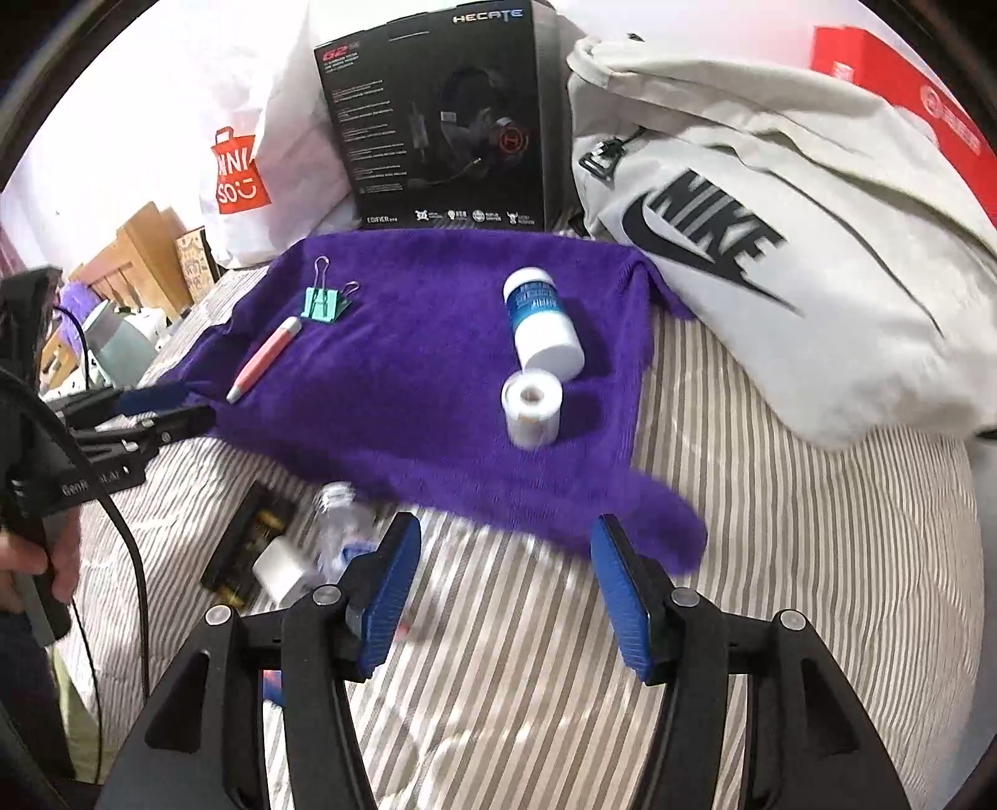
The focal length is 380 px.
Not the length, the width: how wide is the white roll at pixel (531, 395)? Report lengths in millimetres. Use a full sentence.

The estimated width of the white roll at pixel (531, 395) is 27 millimetres.

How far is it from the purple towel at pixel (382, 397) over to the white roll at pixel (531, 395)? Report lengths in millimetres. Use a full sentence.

distance from the purple towel at pixel (382, 397) to the white roll at pixel (531, 395) is roughly 100 millimetres

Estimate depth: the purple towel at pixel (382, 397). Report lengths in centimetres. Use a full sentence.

The purple towel at pixel (382, 397) is at a depth of 23.4 centimetres.

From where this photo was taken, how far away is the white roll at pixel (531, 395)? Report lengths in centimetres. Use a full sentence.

Measured from the camera, the white roll at pixel (531, 395) is 19.4 centimetres away.

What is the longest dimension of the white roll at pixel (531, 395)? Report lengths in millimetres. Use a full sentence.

The object referred to as the white roll at pixel (531, 395) is roughly 41 millimetres long.

